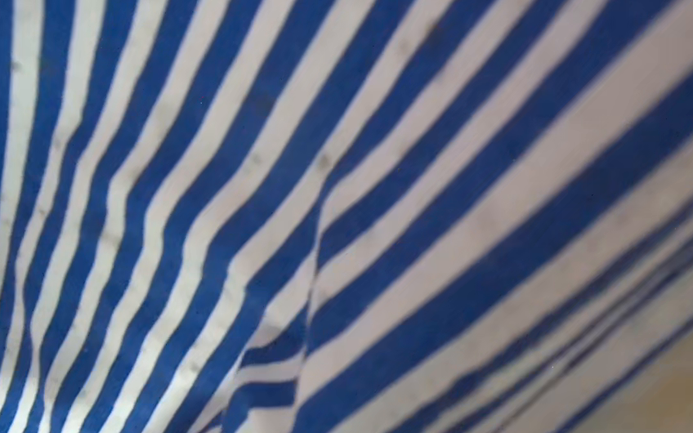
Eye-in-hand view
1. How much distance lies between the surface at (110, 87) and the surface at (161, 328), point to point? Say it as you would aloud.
Two inches
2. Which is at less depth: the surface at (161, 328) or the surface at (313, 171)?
The surface at (313, 171)
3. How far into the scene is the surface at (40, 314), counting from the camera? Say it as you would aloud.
Five inches
